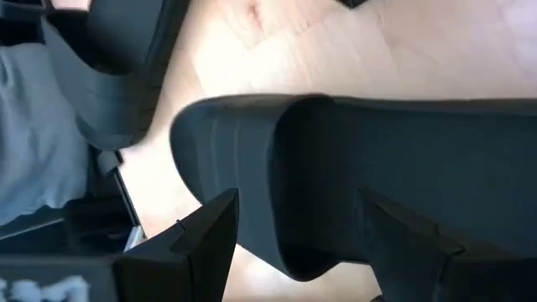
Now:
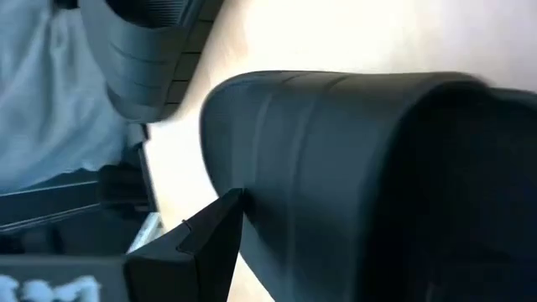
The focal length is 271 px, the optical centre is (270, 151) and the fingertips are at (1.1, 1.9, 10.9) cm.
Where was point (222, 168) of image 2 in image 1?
[196, 178]
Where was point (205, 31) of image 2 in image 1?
[163, 69]
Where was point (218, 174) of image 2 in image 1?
[194, 183]
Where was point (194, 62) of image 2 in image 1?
[156, 94]
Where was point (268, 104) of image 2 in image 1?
[217, 125]
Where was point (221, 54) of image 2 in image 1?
[177, 85]
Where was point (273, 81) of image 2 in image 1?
[218, 107]
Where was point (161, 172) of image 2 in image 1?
[139, 191]
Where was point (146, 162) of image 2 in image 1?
[123, 184]
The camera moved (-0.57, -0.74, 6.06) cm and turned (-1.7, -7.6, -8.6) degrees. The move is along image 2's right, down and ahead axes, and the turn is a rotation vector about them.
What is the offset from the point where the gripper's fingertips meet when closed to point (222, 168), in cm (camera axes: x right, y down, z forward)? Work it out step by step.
Same point in image 1: (196, 178)
Lens distortion: small, but the parallax is too slight for a reliable depth
Estimated depth ≈ 14.4 cm
Right of the camera = (x − centre x) × depth ÷ focal length = (222 − 270) × 14.4 ÷ 271 = -2.6 cm
Down from the camera = (y − centre y) × depth ÷ focal length = (168 − 151) × 14.4 ÷ 271 = 0.9 cm
From the fingertips = (right, down, depth) − fingertips = (-2.6, 0.9, 14.4) − (1.1, 1.9, 10.9) = (-3.7, -1.0, 3.5) cm
Is that point where the fingertips would close? no
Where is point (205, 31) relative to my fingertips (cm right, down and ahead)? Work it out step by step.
Same point in image 1: (163, 69)
Lens distortion: small
Without the rotation = (163, 69) rotated by (1.7, 7.6, 8.6) degrees = (215, 51)
Disparity in y = 51 − 31 = 20 px
Pixels from centre = 51 − 151 = -100 px
Depth = (focal length × move down − pixels from centre × move ahead) ÷ disparity = (271 × (-0.74) − (-100) × 6.06) ÷ 20 = (-200.54 − (-606)) ÷ 20 = 405.46 ÷ 20 = 20.3 cm
Right of the camera ≈ -4.9 cm
Down from the camera ≈ -9.1 cm
From the fingertips = (right, down, depth) − fingertips = (-4.9, -9.1, 20.3) − (1.1, 1.9, 10.9) = (-6.0, -11.0, 9.4) cm
Is that point where the fingertips would close? no
